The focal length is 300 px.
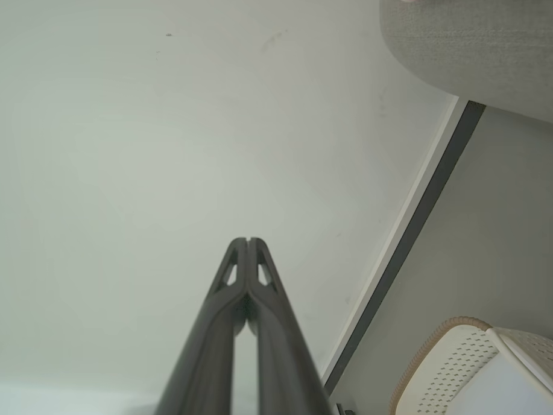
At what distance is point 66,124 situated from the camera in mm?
513

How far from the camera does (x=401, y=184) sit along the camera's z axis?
0.68 metres

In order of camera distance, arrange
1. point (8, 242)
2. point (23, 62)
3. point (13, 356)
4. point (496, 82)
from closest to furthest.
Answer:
point (496, 82) → point (23, 62) → point (8, 242) → point (13, 356)

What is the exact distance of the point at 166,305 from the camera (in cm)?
70.6

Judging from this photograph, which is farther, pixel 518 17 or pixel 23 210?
pixel 23 210

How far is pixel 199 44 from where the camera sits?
50.9 cm

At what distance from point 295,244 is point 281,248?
3.3cm

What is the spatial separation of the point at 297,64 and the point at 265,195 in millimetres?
251

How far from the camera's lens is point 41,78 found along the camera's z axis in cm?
47.8

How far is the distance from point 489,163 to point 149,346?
88.0cm

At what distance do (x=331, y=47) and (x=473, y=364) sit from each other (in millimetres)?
567

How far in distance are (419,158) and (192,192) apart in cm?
48.4

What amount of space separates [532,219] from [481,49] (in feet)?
1.12

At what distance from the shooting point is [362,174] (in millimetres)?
654

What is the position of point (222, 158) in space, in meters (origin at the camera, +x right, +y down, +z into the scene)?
(-0.110, -0.096, 0.590)

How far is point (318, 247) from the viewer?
27.95 inches

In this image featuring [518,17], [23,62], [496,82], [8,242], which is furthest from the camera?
[8,242]

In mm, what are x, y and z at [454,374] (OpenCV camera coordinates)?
(278, 262, 465)

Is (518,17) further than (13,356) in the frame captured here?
No

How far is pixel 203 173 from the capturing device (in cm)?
59.5

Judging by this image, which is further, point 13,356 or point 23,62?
point 13,356

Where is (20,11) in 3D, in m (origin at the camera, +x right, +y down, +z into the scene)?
(-0.400, -0.309, 0.437)

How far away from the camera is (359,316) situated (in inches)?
32.35
